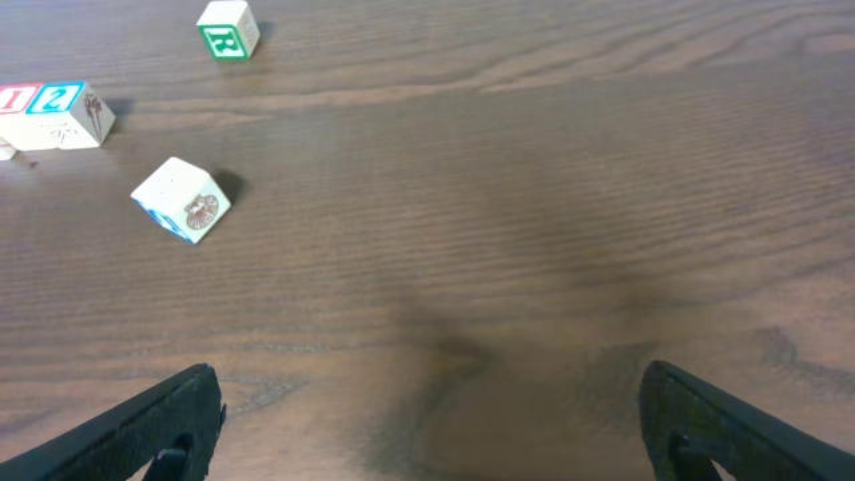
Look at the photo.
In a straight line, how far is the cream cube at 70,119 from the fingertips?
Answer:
approximately 30.2 centimetres
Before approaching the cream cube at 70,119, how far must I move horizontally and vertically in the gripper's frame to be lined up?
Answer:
left by 22.3 centimetres; up by 2.7 centimetres
